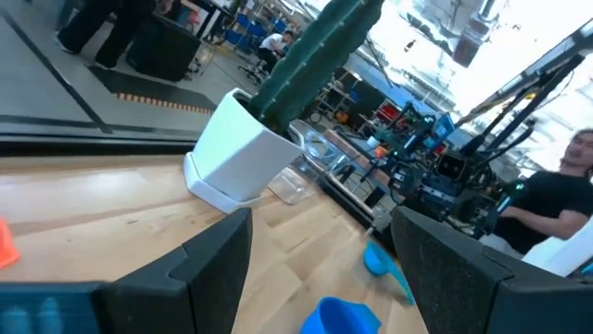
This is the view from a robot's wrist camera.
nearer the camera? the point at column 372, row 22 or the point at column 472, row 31 The point at column 372, row 22
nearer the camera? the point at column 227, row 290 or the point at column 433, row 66 The point at column 227, row 290
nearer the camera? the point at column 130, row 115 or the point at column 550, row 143 The point at column 130, row 115
